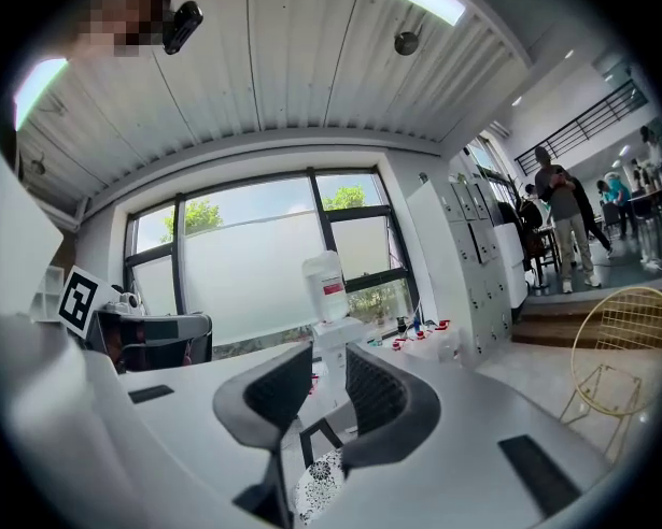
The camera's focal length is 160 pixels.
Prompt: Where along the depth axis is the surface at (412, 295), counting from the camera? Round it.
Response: roughly 72 inches

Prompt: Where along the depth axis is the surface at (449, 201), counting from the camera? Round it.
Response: roughly 50 inches

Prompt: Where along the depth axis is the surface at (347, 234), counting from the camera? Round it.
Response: roughly 73 inches

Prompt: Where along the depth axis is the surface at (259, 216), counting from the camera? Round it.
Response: roughly 66 inches

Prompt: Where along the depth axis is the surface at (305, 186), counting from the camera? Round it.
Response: roughly 72 inches

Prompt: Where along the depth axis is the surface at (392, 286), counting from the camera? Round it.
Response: roughly 76 inches

